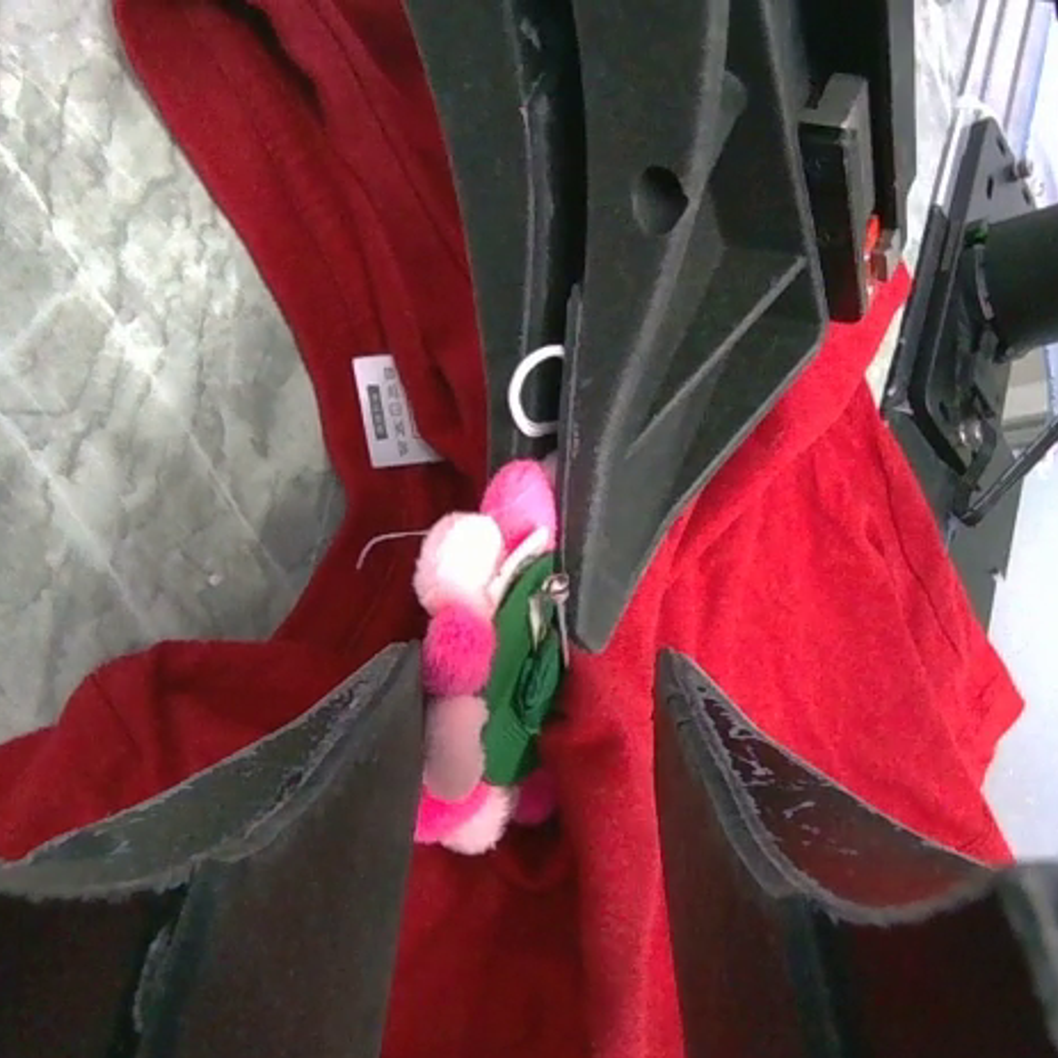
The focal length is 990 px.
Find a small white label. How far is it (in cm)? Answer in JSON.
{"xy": [398, 446], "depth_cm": 22.4}
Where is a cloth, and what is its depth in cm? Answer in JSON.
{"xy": [800, 583], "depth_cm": 34.5}
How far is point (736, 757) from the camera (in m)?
0.099
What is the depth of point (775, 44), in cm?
13.5
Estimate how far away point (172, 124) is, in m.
0.200
